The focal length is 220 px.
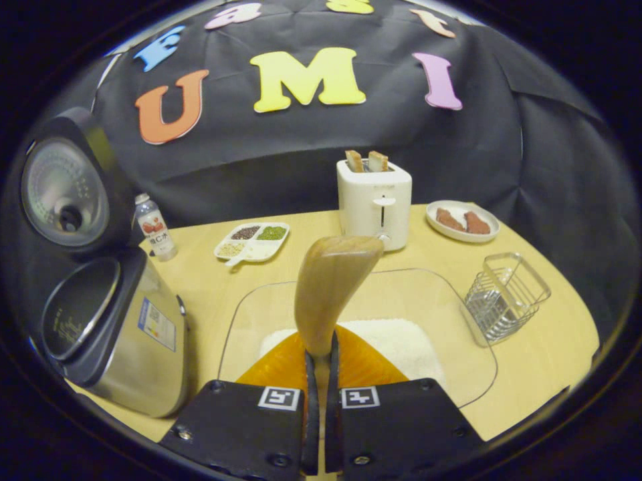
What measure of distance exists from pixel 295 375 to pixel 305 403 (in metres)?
0.02

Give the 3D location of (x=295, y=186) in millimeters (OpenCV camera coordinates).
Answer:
(-80, -191, 653)

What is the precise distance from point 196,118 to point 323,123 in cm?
41.2

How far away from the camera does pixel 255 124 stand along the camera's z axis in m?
0.55

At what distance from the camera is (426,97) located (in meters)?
0.51

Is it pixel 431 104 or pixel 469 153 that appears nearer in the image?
pixel 431 104

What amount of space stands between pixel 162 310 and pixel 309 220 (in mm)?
432

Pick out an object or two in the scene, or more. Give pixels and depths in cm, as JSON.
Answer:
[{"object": "wooden spoon", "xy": [328, 288], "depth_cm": 8.7}]

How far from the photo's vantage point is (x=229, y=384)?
61 mm

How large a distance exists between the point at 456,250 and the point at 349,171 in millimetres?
284

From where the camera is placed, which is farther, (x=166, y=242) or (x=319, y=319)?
(x=166, y=242)

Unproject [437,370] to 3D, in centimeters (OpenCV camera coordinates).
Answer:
(13.5, 16.8, 17.6)

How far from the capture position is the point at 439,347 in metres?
0.20

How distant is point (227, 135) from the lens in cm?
55.3

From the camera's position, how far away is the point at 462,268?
13.17 inches

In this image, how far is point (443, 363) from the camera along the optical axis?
0.599 ft

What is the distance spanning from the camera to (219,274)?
1.263 feet

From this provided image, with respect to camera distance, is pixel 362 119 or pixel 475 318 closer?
pixel 475 318
